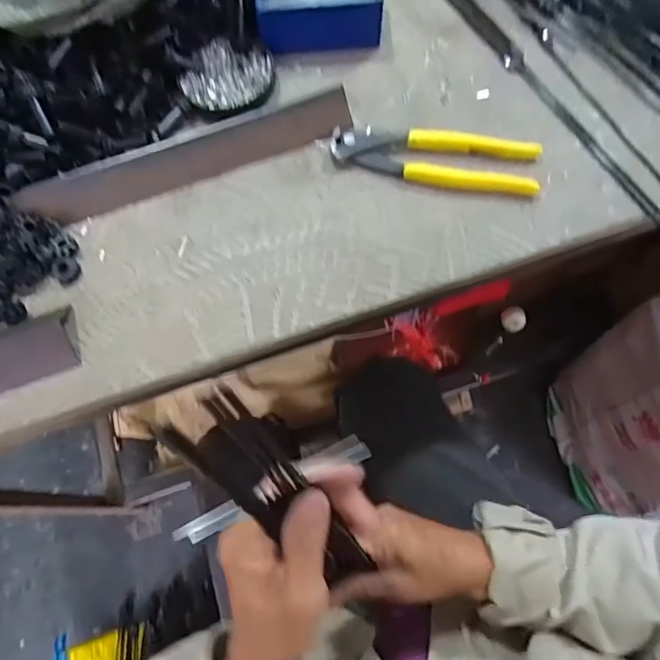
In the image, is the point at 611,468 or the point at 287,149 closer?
the point at 287,149

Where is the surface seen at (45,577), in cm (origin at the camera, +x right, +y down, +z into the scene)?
(-61.1, 53.1, 105.3)

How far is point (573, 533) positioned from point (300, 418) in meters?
0.700

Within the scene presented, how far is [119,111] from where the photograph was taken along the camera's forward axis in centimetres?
41.7

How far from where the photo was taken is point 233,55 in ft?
1.501

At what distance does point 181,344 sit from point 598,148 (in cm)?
36.7

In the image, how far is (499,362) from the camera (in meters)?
1.083

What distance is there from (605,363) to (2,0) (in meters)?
0.991

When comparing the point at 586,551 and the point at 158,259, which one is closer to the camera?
the point at 586,551

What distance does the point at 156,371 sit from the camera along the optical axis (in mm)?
358

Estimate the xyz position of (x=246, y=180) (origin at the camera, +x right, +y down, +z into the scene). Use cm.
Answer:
(-7.0, -12.5, 41.9)

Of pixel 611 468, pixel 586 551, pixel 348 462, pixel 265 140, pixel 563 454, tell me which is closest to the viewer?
pixel 348 462

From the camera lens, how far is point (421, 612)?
0.413 metres

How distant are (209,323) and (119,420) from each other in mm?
872

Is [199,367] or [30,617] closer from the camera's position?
[199,367]

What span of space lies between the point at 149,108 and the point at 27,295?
0.186 metres

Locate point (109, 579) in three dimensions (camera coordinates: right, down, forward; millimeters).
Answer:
(-491, 555, 1094)

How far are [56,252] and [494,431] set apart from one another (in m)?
0.994

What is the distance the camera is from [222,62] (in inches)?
17.99

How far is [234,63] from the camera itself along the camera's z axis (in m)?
0.457

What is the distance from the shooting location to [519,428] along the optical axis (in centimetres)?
110.9

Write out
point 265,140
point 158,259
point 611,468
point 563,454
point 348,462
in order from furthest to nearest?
point 563,454 > point 611,468 > point 265,140 > point 158,259 > point 348,462

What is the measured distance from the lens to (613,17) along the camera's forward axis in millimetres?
462
